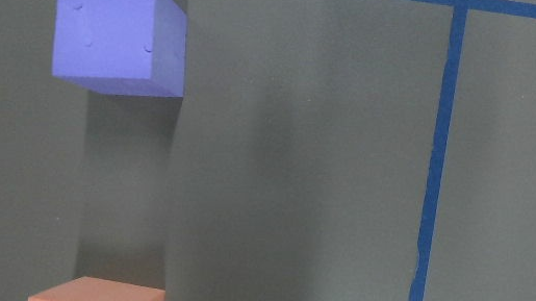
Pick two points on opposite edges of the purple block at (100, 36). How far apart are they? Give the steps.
True size ≈ 8.1 cm
Edges: (55, 34), (184, 41)
Apparent size = √((184 − 55)² + (41 − 34)²) = 129 px
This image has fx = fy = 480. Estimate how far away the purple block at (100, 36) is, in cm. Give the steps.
Distance from the camera = focal length × true size / apparent size = 480 × 8.1 / 129 = 30.1 cm
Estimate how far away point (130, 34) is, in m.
0.293
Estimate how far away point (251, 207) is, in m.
0.349
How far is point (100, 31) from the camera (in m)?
0.294
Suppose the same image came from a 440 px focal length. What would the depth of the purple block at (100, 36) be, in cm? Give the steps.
Distance from the camera = focal length × true size / apparent size = 440 × 8.1 / 129 = 27.6 cm
